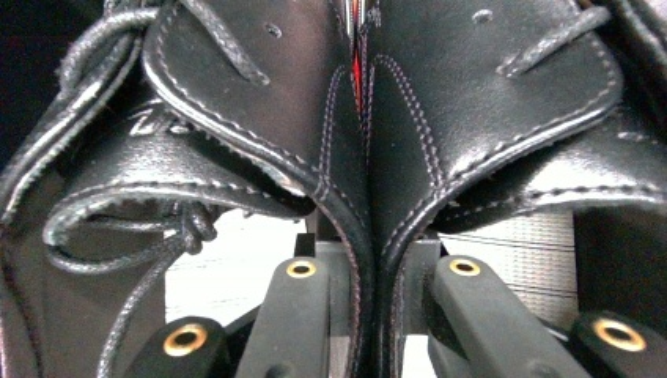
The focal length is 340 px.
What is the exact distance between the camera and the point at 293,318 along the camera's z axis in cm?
6.0

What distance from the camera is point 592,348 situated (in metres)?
0.054

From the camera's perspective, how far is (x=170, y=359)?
0.054 meters

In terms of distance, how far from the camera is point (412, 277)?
0.260ft

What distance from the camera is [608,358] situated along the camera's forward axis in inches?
2.05

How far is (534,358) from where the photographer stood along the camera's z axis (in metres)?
0.051

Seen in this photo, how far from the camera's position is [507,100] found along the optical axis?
0.226 ft

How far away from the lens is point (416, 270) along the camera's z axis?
0.259 ft

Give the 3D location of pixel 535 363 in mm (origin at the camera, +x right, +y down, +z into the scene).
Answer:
(30, 26, 50)

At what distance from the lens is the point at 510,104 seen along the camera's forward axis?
68 millimetres
